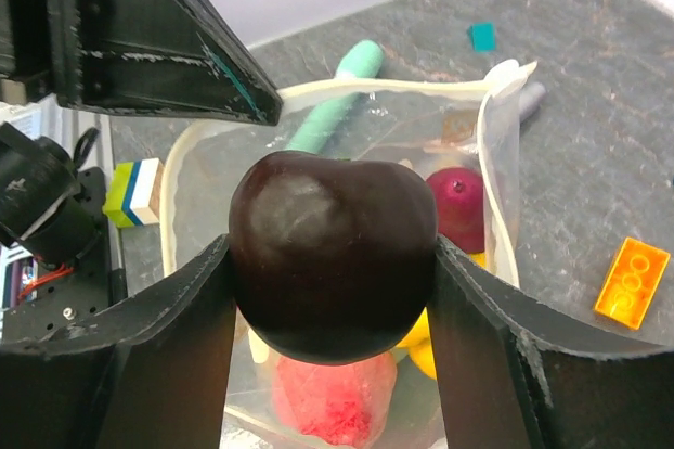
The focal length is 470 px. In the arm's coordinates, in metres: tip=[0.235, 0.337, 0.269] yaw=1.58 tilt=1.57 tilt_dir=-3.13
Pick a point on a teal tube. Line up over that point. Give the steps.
Teal tube: pixel (359, 66)
Going straight down, the gripper lands at: (334, 242)
Gap right in the image ≈ -0.001 m
Gap up in the image ≈ 0.373 m
Image right, in the arm's axes = (cos(yaw), sin(yaw)) = (cos(1.58), sin(1.58)) = (-0.009, 1.000)
Image up, in the arm's axes = (-sin(yaw), cos(yaw)) = (-1.000, -0.009)
Move = gap right × image right + gap up × image up = -0.001 × (-0.009, 1.000) + 0.373 × (-1.000, -0.009) = (-0.373, -0.004) m
Target = tip + move = (0.235, 0.337) + (-0.373, -0.004) = (-0.138, 0.333) m
Length of the move = √((-0.373)² + (-0.004)²) = 0.373 m
Already lined up (within 0.02 m)? 0.373 ≥ 0.02, so no
